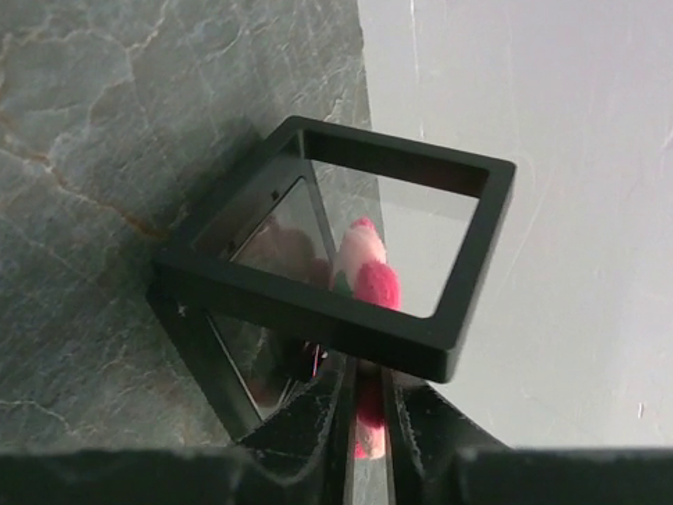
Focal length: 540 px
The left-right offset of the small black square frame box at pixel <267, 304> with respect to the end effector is 2.1 cm to the left.
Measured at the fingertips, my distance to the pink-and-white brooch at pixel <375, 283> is 2.9 cm.
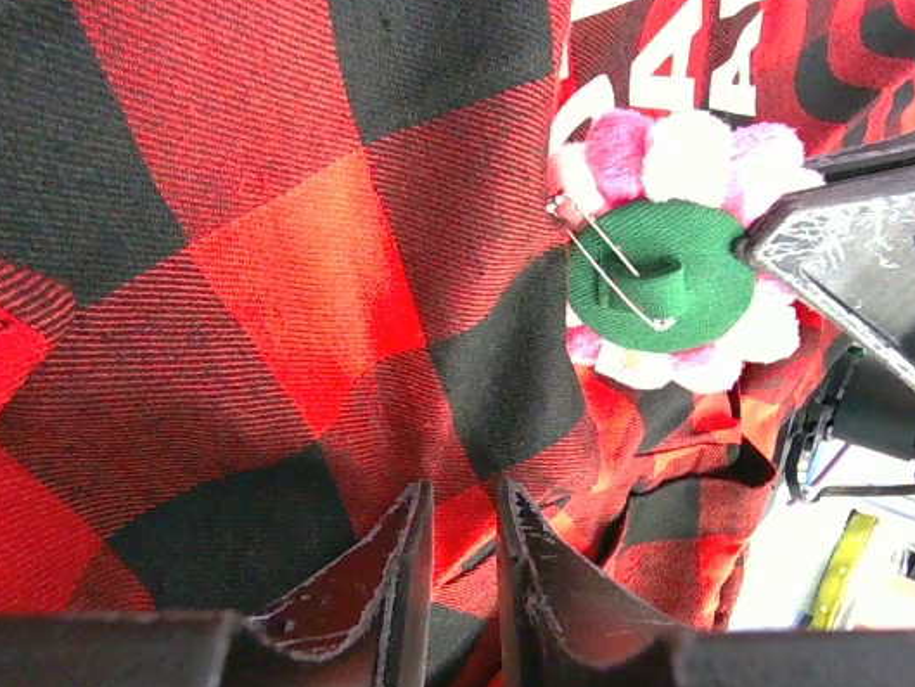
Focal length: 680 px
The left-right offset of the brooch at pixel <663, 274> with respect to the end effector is 4.1 cm to the right.
